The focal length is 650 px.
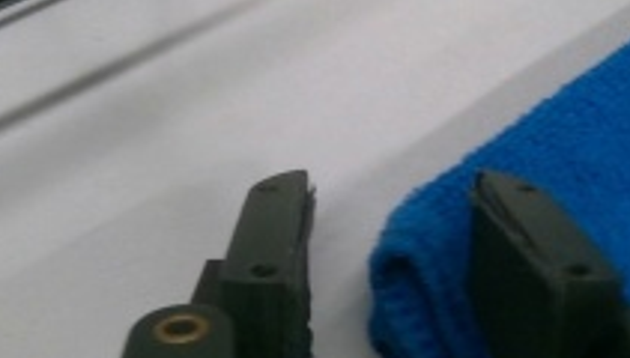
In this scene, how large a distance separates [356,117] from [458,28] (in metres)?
0.037

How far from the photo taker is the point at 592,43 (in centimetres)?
15.8

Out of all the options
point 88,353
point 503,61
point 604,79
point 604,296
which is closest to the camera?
point 604,296

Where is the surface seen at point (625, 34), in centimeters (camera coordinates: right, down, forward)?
(7.8, -3.6, 16.1)

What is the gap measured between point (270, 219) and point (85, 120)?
0.057 m

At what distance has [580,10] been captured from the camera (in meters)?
0.162

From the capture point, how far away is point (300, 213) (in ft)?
0.292

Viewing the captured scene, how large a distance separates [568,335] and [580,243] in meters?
0.012

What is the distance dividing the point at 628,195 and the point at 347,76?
6.1cm

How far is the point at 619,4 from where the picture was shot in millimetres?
166

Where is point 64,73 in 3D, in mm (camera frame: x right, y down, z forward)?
(-49, -21, 129)

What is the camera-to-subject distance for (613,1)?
166 mm

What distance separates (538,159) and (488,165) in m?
0.011

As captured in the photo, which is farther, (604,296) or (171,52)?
(171,52)

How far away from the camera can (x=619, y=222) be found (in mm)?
109

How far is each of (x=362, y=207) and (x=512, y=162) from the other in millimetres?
30

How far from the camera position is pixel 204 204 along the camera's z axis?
0.397ft

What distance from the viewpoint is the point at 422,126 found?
0.452 ft

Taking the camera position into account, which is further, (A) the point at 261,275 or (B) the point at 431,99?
(B) the point at 431,99

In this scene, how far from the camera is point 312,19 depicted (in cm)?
14.6

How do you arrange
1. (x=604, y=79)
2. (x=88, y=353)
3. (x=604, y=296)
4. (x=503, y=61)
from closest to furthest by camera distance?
(x=604, y=296) < (x=88, y=353) < (x=604, y=79) < (x=503, y=61)

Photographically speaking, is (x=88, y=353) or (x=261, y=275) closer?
(x=261, y=275)

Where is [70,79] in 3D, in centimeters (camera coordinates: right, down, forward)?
(-4.8, -2.0, 12.8)
